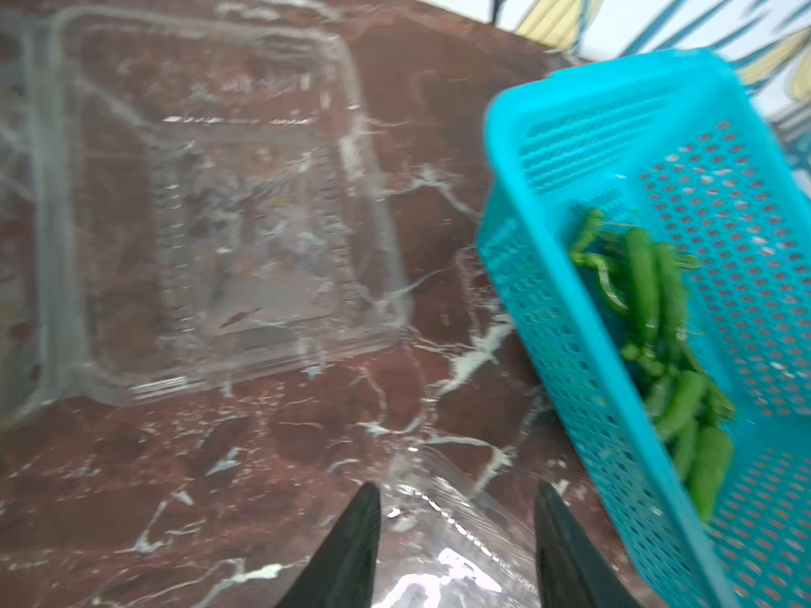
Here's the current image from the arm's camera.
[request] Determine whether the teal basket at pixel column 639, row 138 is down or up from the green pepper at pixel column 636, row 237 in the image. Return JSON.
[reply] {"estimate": "up"}
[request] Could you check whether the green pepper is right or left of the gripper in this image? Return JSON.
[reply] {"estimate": "right"}
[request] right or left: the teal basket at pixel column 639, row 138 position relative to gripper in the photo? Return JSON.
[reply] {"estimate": "right"}
